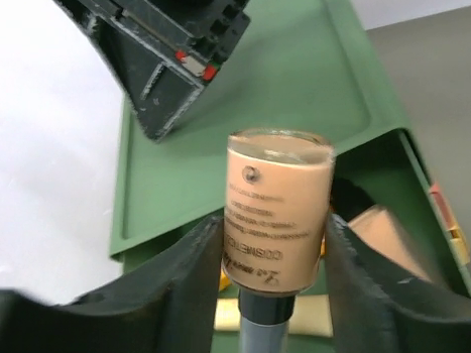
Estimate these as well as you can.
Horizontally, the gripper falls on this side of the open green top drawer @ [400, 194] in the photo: left
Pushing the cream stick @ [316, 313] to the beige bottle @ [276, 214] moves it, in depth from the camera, closer
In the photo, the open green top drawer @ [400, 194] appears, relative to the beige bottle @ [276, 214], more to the right.
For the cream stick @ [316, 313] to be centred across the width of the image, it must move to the left.
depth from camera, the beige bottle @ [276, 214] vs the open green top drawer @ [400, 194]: closer
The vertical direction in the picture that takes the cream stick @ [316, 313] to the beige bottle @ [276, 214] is up.
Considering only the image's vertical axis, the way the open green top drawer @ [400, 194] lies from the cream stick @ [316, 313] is up.
